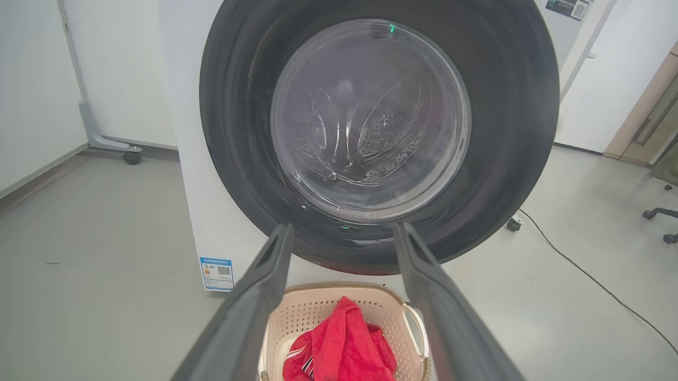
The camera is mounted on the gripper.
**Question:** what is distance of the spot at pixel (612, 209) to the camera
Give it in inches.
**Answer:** 62.8

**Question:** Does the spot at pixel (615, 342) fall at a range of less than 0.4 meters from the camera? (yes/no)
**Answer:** no

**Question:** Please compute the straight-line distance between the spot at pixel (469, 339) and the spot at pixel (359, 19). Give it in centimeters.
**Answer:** 37.3

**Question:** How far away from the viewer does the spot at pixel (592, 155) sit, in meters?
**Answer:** 2.976

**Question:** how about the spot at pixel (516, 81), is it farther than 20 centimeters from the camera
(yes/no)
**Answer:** yes

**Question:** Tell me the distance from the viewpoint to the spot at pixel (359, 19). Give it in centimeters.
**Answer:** 33.4

